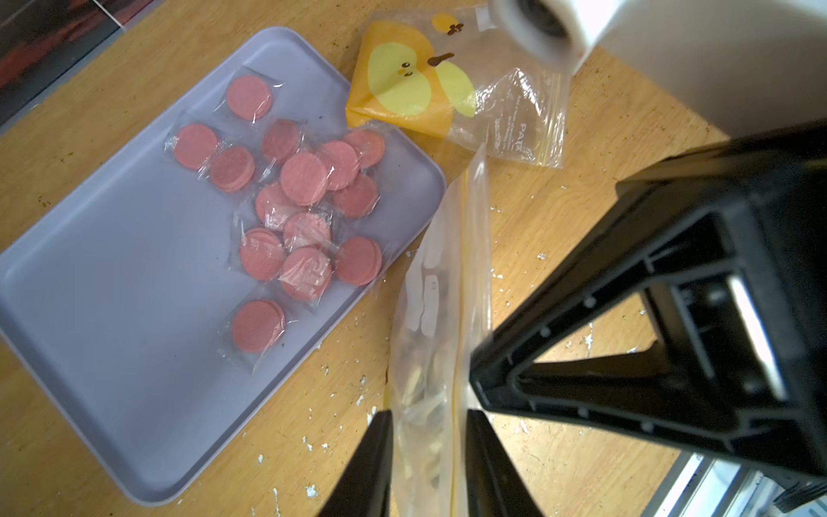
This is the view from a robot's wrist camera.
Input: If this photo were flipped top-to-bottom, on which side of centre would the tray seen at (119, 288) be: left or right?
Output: left
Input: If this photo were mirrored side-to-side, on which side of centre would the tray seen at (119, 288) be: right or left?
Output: right
